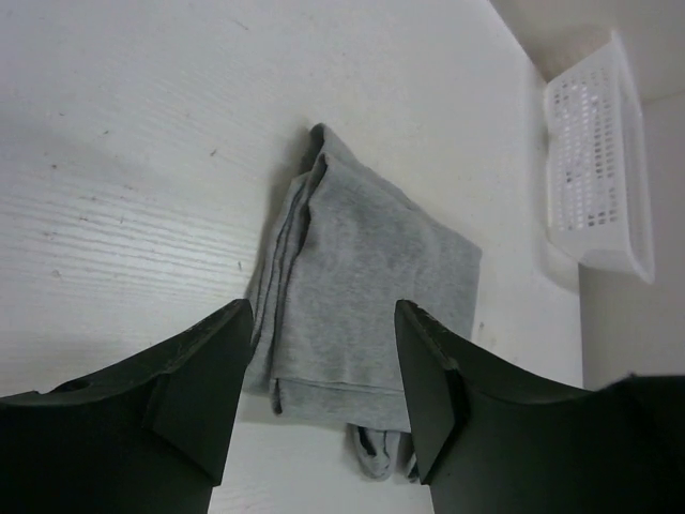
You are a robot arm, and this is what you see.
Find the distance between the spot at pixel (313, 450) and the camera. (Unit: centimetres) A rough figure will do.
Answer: Its depth is about 27 centimetres.
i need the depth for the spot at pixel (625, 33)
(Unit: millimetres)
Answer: Around 616 millimetres.
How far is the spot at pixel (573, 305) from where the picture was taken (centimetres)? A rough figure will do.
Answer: It's about 69 centimetres away.
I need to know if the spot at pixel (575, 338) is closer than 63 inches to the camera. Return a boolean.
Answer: True
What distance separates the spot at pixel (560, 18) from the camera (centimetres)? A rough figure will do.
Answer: Close to 60 centimetres.
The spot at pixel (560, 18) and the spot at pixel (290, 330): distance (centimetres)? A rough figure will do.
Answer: 64 centimetres
